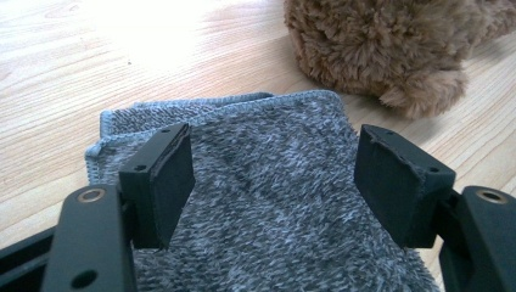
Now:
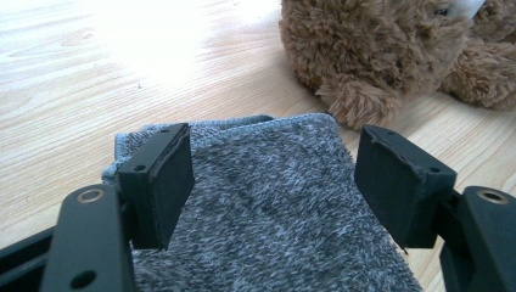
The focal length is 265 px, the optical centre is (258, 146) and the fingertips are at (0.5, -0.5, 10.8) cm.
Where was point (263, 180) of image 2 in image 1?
[262, 161]
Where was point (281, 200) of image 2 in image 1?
[282, 183]
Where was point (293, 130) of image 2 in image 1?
[295, 108]
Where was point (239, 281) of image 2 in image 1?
[234, 270]
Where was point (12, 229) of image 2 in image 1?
out of view
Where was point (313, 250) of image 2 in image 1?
[316, 236]
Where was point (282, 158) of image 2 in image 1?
[283, 138]
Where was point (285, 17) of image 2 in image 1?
out of view
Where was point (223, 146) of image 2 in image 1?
[218, 124]
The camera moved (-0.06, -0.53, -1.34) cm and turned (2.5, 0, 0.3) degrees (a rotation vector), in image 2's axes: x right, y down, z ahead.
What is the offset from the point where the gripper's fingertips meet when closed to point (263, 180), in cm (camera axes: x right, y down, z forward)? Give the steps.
Same point in image 1: (262, 161)
Lens distortion: small
Without the rotation = (262, 161) rotated by (-2.5, 0, -0.3) degrees = (262, 173)
Disparity in y = 173 - 180 = -7 px, too small to triangulate
Estimated depth ~ 15.2 cm
Right of the camera = (x - centre x) * depth / focal length = (263 - 258) * 15.2 / 265 = 0.3 cm
Down from the camera = (y - centre y) * depth / focal length = (180 - 146) * 15.2 / 265 = 2.0 cm
Offset = (right, down, depth) - fingertips = (0.3, 2.0, 15.2) - (0.5, -0.5, 10.8) = (-0.2, 2.5, 4.4) cm
Would the fingertips close on that exact spot? no
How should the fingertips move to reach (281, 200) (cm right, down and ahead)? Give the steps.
Same point in image 1: (282, 183)
Lens distortion: small
Without the rotation = (282, 183) rotated by (-2.5, 0, -0.3) degrees = (282, 195)
Disparity in y = 195 - 200 = -5 px, too small to triangulate
Estimated depth ~ 14.8 cm
Right of the camera = (x - centre x) * depth / focal length = (281 - 258) * 14.8 / 265 = 1.3 cm
Down from the camera = (y - centre y) * depth / focal length = (200 - 146) * 14.8 / 265 = 3.0 cm
Offset = (right, down, depth) - fingertips = (1.3, 3.0, 14.8) - (0.5, -0.5, 10.8) = (0.8, 3.5, 4.0) cm
Would the fingertips close on that exact spot? no
